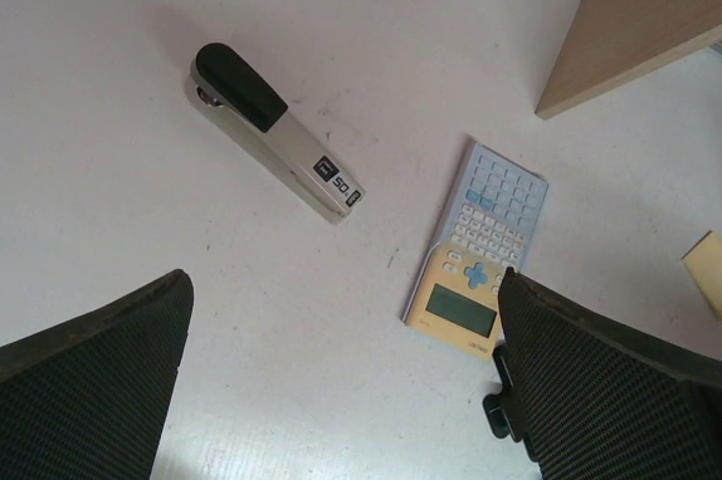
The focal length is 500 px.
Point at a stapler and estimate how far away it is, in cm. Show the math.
Location: (274, 132)
Endpoints: (195, 58), (349, 213)
Size in the image = √((349 - 195)² + (213 - 58)²) = 218 px
Physical size ≈ 14.2 cm
Depth = focal length · physical size / size in the image = 500 · 14.2 / 218 = 32.6 cm
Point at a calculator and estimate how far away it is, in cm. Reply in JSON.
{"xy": [476, 260], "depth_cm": 39.3}
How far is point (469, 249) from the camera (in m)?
0.392
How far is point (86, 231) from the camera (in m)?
0.329
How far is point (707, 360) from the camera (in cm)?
8.3
